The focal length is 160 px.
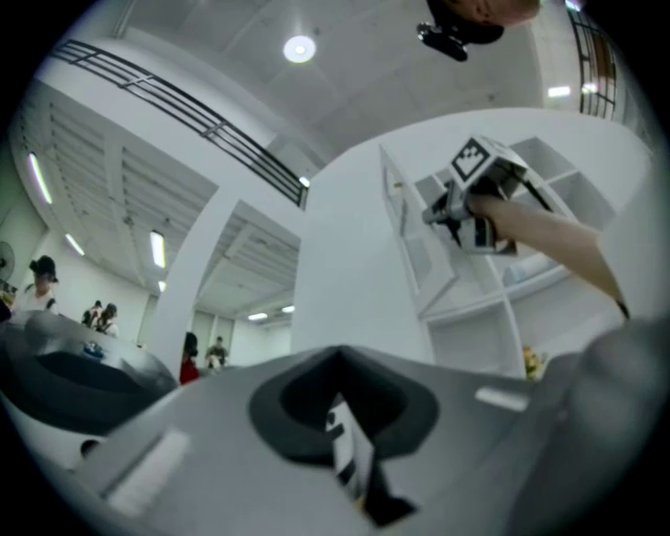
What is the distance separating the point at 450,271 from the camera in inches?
9.91

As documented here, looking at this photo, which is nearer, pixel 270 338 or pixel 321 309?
pixel 321 309

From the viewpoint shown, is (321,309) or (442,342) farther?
(321,309)

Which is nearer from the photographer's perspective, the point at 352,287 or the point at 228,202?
the point at 352,287

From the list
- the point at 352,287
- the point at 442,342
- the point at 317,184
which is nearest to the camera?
the point at 442,342

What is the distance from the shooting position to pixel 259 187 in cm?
145.3

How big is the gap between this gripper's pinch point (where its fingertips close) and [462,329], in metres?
0.693

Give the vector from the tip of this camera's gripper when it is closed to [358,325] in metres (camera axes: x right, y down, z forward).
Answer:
(0.116, 0.271, 0.757)

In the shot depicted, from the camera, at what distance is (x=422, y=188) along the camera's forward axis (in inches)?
26.74

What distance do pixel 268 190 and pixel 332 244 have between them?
1.004 m

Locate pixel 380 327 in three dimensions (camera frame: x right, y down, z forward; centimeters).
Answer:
(22.7, 30.7, 77.8)

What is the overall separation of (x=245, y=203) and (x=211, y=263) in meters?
1.730

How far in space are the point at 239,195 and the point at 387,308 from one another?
153.1 cm

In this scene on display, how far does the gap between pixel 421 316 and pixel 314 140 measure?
4.259 metres

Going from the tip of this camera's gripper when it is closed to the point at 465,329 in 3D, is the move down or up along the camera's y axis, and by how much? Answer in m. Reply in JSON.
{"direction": "down", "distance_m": 0.199}

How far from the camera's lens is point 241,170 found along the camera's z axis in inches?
51.88

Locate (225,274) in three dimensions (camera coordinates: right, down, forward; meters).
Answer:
(-2.304, 0.133, 2.872)

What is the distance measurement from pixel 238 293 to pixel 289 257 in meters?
2.285

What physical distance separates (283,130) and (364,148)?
2189mm

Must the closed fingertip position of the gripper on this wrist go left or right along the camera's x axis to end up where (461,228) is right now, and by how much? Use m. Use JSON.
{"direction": "right", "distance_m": 0.179}

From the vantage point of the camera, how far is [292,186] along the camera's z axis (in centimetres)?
225.6

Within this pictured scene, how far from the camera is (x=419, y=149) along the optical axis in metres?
1.126

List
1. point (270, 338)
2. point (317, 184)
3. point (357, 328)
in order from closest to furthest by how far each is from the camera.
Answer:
point (357, 328) → point (317, 184) → point (270, 338)

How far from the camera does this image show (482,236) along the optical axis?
164 mm

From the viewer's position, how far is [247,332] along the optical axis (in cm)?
555.0

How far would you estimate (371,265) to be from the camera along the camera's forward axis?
981 millimetres

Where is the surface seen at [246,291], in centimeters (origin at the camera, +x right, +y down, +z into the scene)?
(-222.9, 57.3, 356.1)
